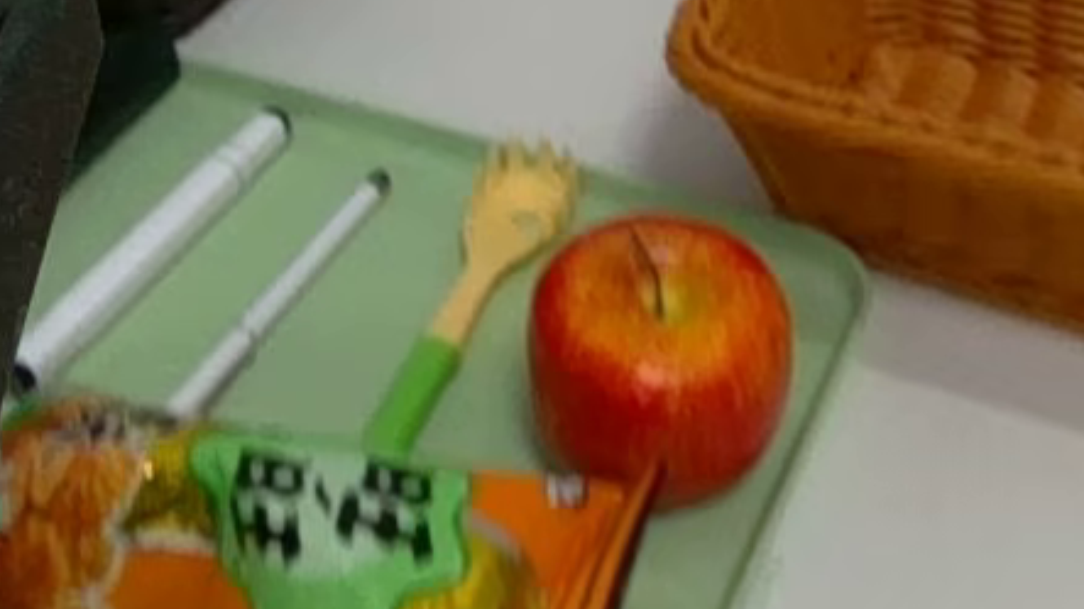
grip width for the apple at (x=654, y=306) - 7 cm
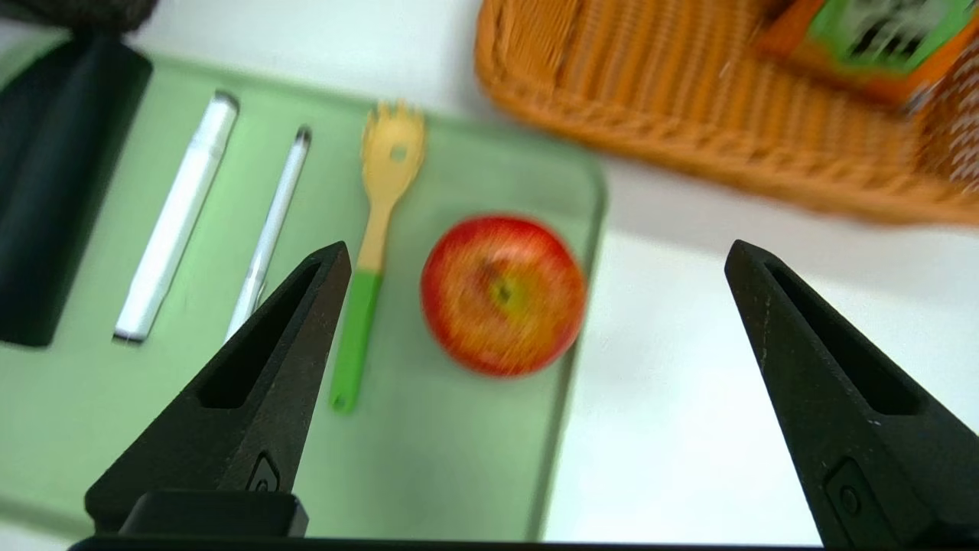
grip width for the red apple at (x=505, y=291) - 7 cm
